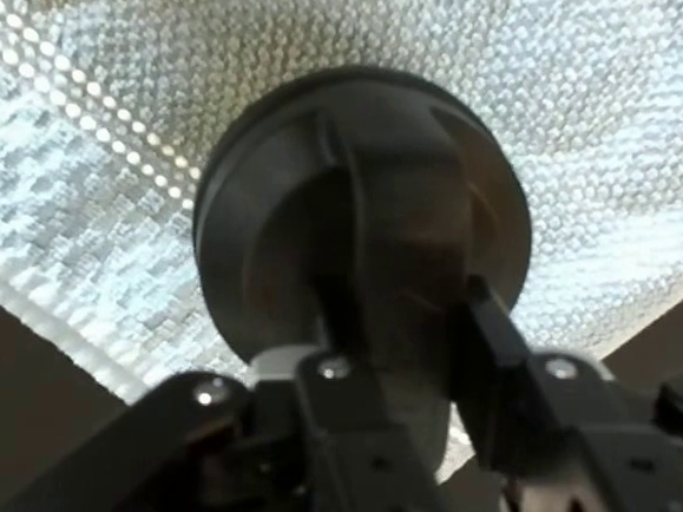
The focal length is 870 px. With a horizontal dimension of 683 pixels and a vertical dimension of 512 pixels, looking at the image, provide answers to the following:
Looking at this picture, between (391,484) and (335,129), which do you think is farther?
(335,129)

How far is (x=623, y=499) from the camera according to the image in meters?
0.095

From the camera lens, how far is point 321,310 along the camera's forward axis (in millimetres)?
153

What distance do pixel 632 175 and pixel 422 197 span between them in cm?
15.5

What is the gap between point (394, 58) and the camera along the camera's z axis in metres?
0.256

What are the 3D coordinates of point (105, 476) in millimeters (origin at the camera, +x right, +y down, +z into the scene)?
(-28, 26, 100)

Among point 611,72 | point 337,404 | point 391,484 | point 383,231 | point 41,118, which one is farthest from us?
point 611,72

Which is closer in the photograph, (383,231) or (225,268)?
(383,231)

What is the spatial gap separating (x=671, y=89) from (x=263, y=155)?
160 millimetres

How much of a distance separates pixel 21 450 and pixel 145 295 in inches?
3.18

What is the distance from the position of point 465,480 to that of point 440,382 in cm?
18.8

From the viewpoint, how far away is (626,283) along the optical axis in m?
0.304

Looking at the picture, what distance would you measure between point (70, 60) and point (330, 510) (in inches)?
7.16

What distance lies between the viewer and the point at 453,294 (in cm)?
16.2

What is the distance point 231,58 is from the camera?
9.69 inches

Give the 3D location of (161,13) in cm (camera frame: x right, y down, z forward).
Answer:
(-5.0, -6.7, 23.7)

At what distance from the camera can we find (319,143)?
0.165m

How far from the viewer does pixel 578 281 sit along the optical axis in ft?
0.985

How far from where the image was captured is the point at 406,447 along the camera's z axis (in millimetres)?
103

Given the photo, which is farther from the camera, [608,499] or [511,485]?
[511,485]

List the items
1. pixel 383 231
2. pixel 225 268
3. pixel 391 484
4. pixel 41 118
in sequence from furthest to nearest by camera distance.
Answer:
pixel 41 118 → pixel 225 268 → pixel 383 231 → pixel 391 484

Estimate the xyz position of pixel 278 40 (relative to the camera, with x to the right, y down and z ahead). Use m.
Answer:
(-0.018, -0.062, 0.247)

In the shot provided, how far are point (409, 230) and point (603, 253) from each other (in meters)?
0.162
